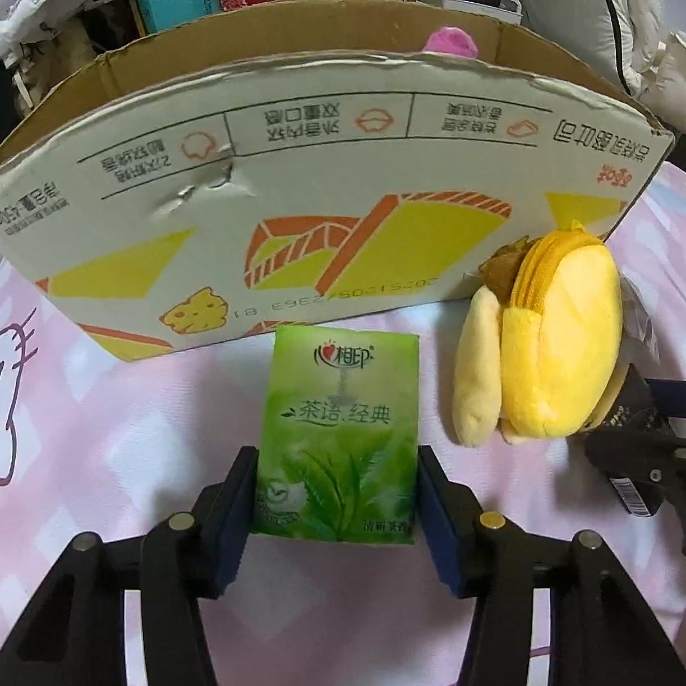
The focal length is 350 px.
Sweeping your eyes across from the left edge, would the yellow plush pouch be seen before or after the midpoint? after
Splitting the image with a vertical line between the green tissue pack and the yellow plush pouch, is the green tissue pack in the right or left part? left
